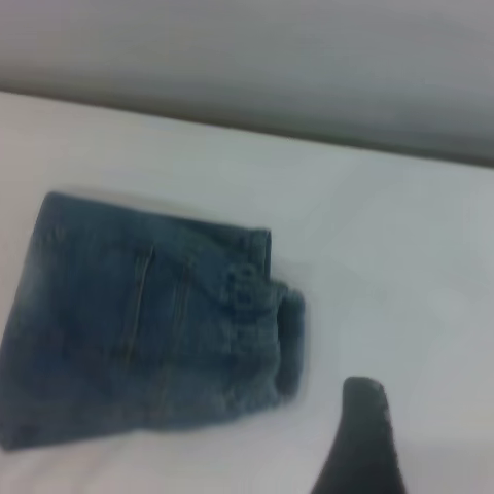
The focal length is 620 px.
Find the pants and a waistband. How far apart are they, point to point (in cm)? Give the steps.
Pants: pixel (133, 319), depth: about 57.0 cm
Waistband: pixel (266, 330), depth: about 54.4 cm
Gap across the image: about 12.2 cm
Depth gap = 57.0 - 54.4 = 2.6 cm
Distance = sqrt(gap across the image^2 + depth gap^2) = sqrt(12.2^2 + 2.6^2) = 12.5 cm
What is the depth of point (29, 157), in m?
0.698
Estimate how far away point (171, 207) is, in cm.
66.3
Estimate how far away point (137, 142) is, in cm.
69.6
